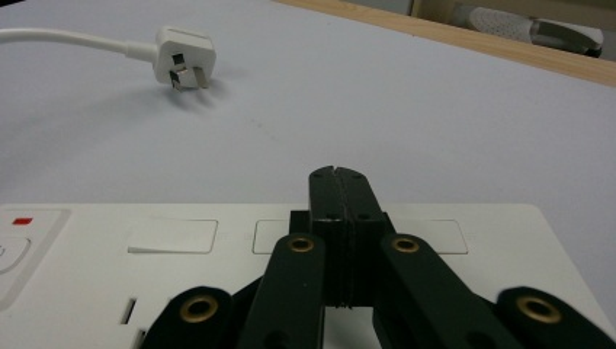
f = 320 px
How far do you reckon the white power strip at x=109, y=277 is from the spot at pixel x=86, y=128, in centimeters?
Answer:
approx 13.6 cm
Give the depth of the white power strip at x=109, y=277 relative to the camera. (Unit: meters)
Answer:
It's 0.102 m away.
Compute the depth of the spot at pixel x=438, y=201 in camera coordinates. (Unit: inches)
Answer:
It's 6.0 in away.
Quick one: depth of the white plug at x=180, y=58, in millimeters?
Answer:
Somewhere near 198 mm.
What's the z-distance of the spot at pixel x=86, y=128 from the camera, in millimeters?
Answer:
197 mm.
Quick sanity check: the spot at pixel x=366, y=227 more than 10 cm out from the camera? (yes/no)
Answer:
No.
